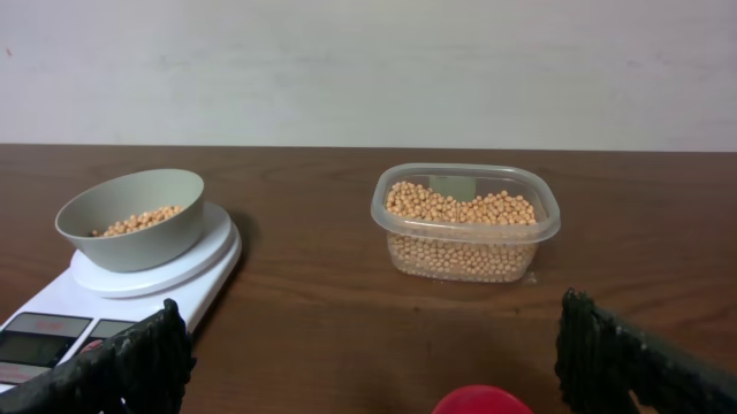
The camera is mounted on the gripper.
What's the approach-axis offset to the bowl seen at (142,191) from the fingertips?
Only counting the approach direction, the bowl seen at (142,191) is forward of the fingertip plane by 0.275 metres.

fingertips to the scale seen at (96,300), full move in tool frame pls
The fingertips will meet the scale seen at (96,300) after a gripper-frame move of 0.230 metres left, 0.134 metres down and 0.179 metres forward.

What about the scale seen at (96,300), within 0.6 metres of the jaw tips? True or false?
True.

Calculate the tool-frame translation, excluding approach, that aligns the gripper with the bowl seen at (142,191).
To line the gripper up with the bowl seen at (142,191) in its own frame, it should move 0.228 metres left and 0.073 metres down.

